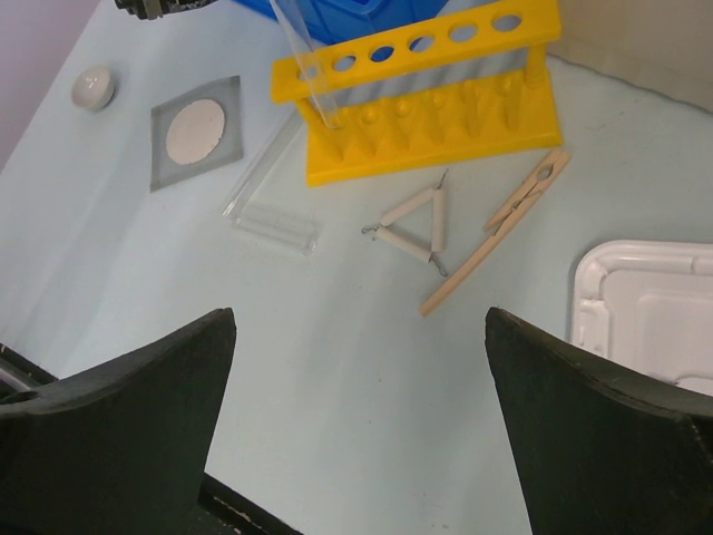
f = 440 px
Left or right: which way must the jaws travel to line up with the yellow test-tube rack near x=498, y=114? right
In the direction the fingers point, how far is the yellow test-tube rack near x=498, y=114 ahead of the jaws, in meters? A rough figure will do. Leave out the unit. 0.27
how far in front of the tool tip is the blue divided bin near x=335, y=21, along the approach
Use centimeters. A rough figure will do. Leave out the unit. 38
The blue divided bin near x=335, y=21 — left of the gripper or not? yes
